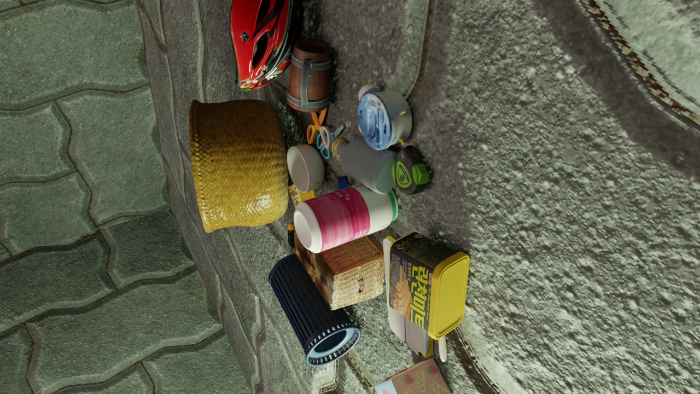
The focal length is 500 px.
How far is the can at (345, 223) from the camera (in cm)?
85.1
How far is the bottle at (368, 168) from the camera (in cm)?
85.6
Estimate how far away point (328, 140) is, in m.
0.990
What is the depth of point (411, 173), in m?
0.748
